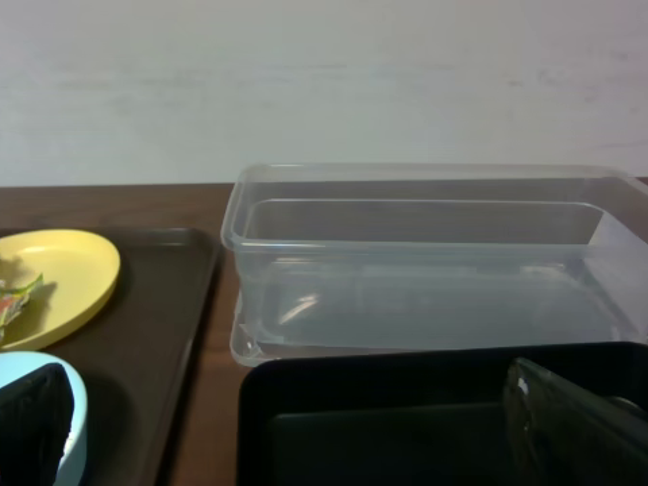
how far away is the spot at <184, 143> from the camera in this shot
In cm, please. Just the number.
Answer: 57.3
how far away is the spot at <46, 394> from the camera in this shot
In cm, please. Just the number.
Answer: 8.4
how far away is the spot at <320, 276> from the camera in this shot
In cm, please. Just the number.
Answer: 29.7
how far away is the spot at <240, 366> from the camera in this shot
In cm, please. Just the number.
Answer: 32.1
